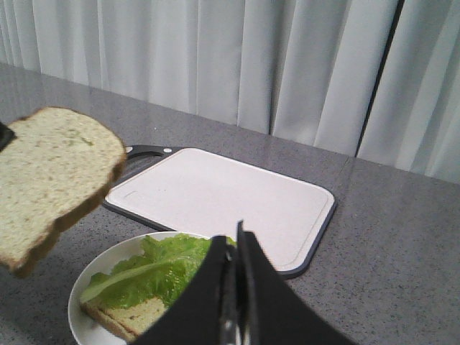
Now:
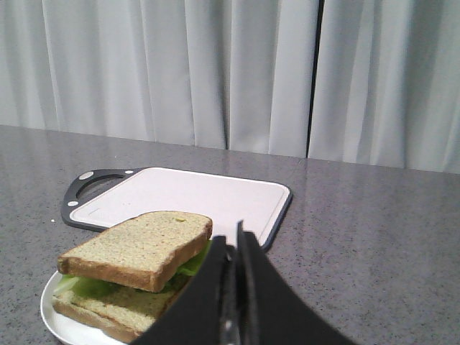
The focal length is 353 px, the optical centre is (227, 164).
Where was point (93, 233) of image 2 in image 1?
[127, 220]
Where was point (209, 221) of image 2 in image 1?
hidden
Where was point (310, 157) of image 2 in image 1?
[360, 156]
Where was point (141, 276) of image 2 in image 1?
hidden
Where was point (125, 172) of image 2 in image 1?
[163, 150]
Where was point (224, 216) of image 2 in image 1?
[261, 222]
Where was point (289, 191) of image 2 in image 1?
[333, 199]
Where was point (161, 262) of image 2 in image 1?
hidden
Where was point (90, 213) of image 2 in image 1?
[125, 196]
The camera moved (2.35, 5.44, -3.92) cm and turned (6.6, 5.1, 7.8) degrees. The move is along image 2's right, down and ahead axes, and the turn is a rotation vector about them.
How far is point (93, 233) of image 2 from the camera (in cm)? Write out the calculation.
Match in image 1: (127, 220)
Lens distortion: small
Without the rotation = (127, 220) rotated by (-6.6, -5.1, -7.8) degrees = (101, 281)
Disparity in y = 281 − 233 = 48 px
Pixels from centre = 281 − 164 = 117 px
Depth = (focal length × move down − pixels from centre × move ahead) ÷ disparity = (353 × 5.44 − 117 × (-3.92)) ÷ 48 = (1920.32 − (-458.64)) ÷ 48 = 2378.96 ÷ 48 = 49.6 cm
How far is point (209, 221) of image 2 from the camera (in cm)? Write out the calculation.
Match in image 1: hidden, so can't triangulate
Depth ≈ 40.2 cm
